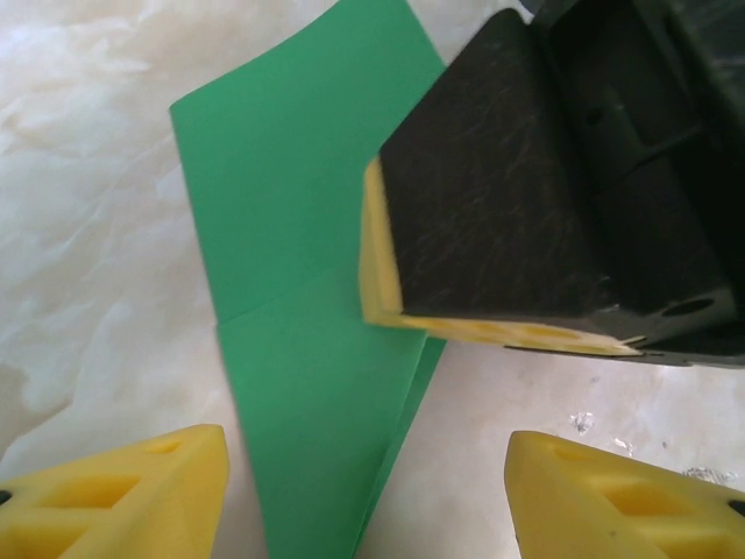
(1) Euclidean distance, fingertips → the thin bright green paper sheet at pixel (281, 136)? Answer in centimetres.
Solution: It's 12.9 cm.
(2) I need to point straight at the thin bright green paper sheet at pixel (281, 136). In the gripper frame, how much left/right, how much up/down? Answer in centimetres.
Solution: Move the gripper 3.4 cm to the left and 4.5 cm up.
